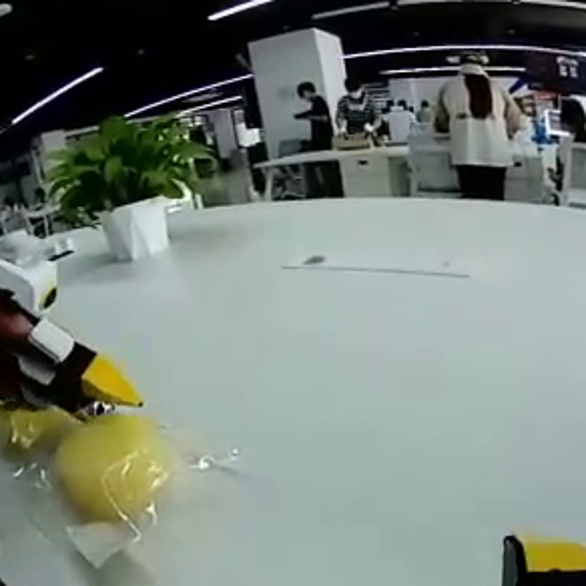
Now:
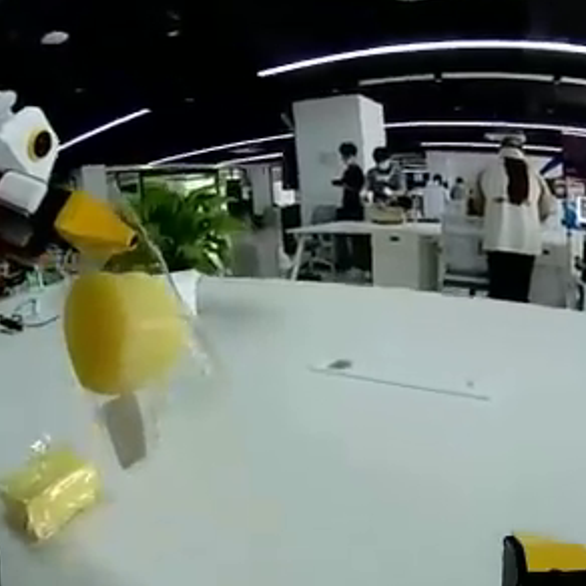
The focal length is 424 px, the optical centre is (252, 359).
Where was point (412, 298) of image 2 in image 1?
[388, 202]
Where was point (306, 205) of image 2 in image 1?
[271, 142]
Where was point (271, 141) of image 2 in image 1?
[230, 84]
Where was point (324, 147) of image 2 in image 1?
[283, 83]
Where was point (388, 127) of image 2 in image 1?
[347, 58]
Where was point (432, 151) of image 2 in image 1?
[394, 78]
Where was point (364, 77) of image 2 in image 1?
[317, 10]
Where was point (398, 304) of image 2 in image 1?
[375, 208]
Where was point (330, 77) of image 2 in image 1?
[282, 14]
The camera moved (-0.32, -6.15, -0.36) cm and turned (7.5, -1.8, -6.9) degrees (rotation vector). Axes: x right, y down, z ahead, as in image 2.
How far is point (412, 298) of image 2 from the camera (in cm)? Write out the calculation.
Match in image 1: (388, 202)
Lens distortion: too large to triangulate
Depth ≈ 103.7 cm
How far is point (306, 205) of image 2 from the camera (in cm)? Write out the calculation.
Match in image 1: (271, 142)
Lens distortion: too large to triangulate
Depth ≈ 556.4 cm
